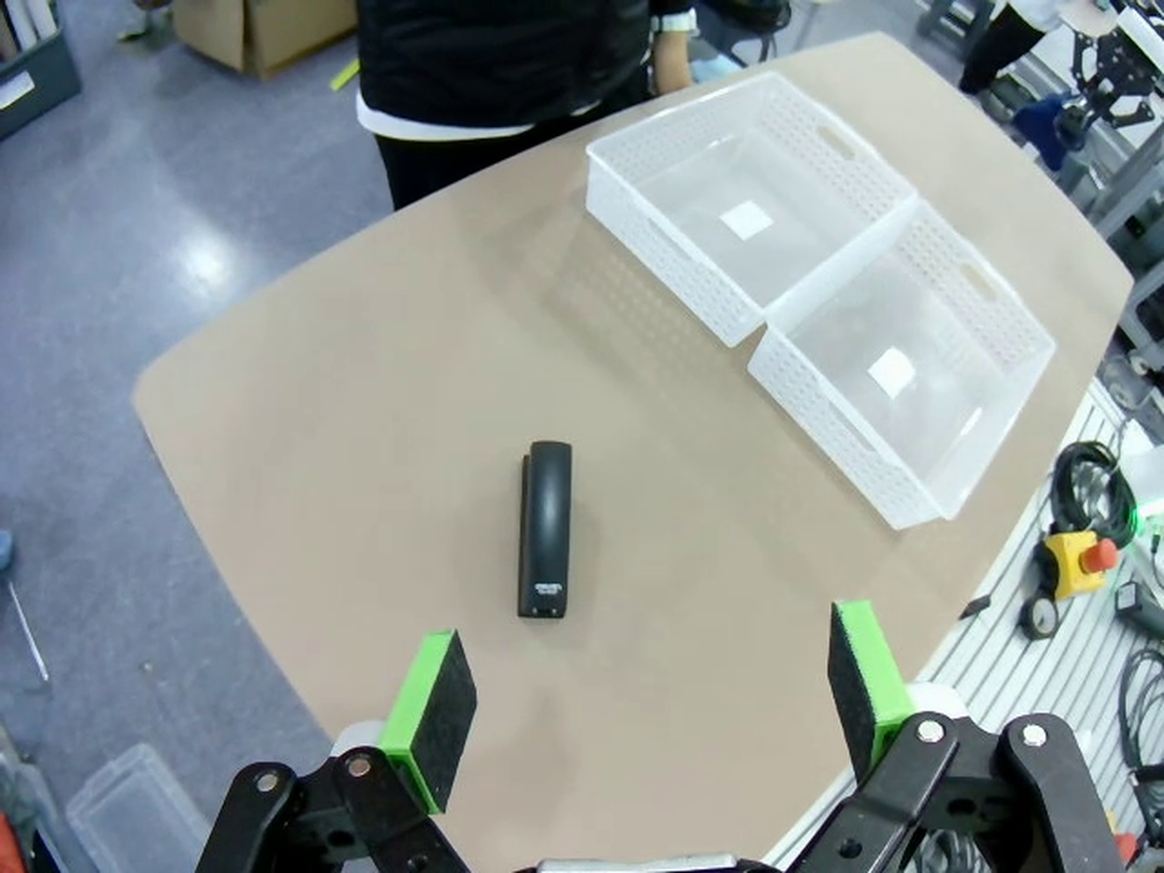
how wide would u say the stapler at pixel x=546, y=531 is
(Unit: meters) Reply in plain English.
The physical width of the stapler at pixel x=546, y=531 comes out to 0.033 m.
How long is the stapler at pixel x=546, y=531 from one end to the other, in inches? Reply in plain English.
Physically, the stapler at pixel x=546, y=531 is about 4.6 in in length.
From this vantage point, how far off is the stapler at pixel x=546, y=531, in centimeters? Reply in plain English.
The stapler at pixel x=546, y=531 lies at roughly 42.1 cm from the camera.
